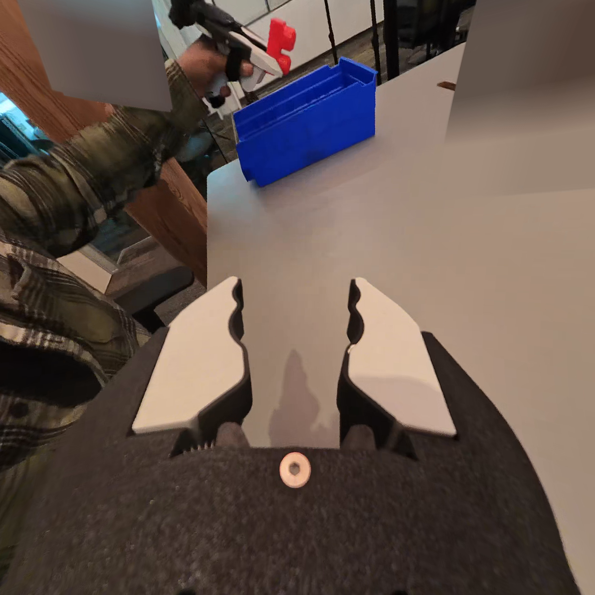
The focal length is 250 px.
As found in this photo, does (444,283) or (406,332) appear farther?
(444,283)

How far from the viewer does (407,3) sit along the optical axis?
1.696 m

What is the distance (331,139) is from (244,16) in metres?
4.950

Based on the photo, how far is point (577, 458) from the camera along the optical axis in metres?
0.169

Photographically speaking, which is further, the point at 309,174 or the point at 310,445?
the point at 309,174

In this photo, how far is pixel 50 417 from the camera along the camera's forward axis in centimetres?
23.0

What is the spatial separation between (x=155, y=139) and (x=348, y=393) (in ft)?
1.755

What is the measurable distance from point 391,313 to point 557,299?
240mm

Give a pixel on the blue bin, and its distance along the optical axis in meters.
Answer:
(305, 129), 0.478 meters

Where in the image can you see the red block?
(282, 41)

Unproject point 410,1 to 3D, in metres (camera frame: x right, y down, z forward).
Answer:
(0.755, -1.971, 1.663)

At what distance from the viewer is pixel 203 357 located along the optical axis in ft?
0.257

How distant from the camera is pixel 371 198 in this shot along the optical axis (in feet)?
1.333

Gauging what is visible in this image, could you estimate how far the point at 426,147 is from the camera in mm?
435

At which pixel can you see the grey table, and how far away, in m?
(354, 241), 0.363 m

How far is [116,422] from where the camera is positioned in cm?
6.0

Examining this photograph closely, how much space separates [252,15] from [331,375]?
17.745 feet

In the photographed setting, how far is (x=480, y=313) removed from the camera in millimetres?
245

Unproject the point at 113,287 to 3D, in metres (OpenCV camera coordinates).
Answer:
(-1.519, -0.081, 2.062)
